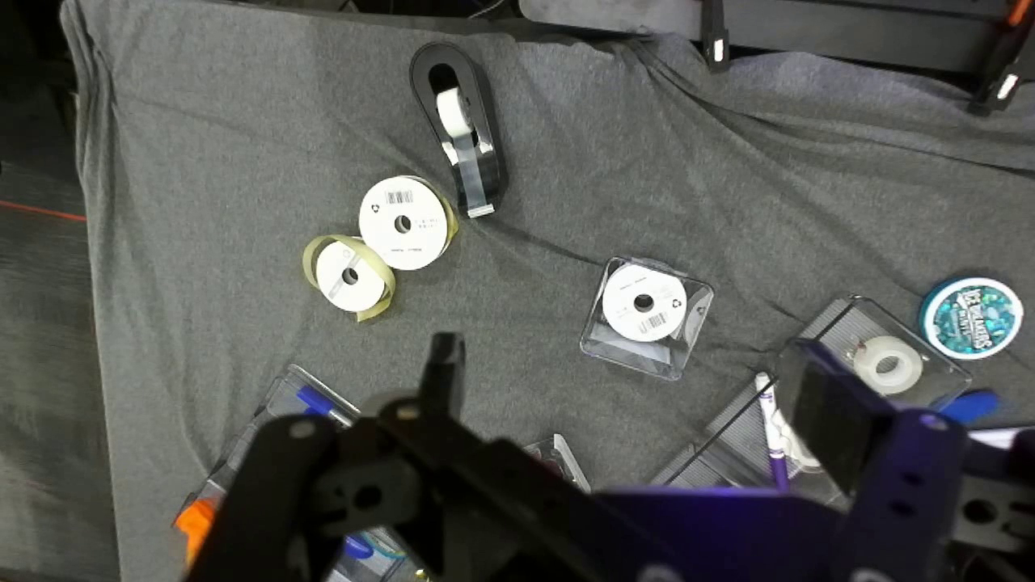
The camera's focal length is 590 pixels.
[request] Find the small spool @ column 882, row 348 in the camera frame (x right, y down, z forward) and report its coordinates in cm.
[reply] (35.9, 5.5, 58.3)
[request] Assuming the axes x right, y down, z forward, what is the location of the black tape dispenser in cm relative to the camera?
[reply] (-6.5, -20.0, 55.6)
